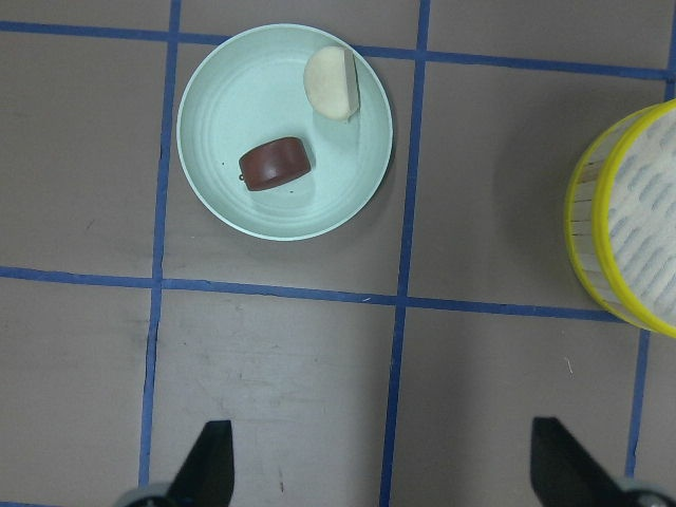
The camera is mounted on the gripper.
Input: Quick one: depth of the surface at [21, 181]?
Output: 479 millimetres
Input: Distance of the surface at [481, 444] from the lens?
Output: 484 millimetres
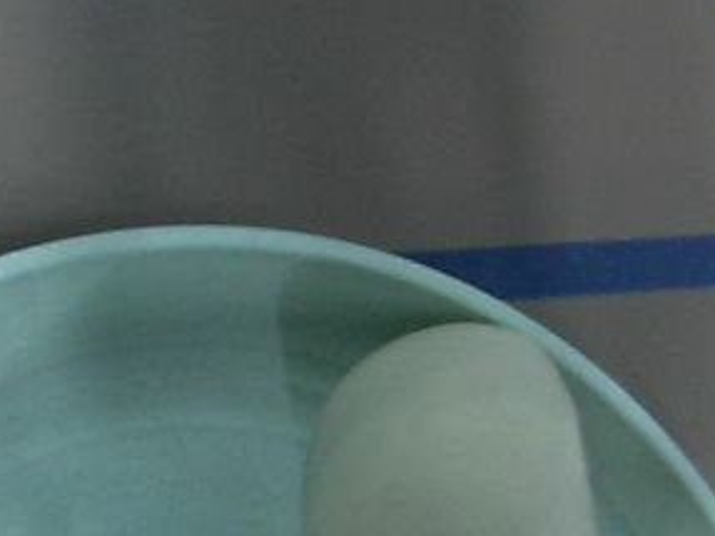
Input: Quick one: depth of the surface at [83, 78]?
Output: 193 millimetres
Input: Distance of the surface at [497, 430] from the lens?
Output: 163 millimetres
